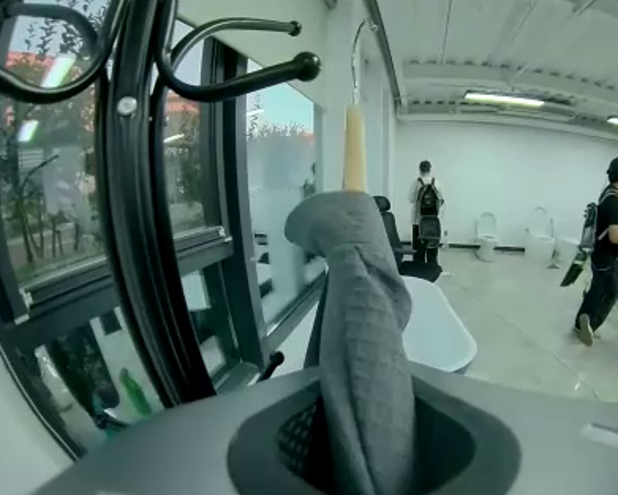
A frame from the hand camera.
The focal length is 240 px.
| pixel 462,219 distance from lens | 3.89 m. |
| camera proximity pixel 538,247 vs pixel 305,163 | Pixel 305,163. |
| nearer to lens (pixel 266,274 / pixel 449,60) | Pixel 266,274. |
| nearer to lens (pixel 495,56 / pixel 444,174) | Pixel 495,56. |
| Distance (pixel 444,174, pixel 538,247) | 2.25 m. |
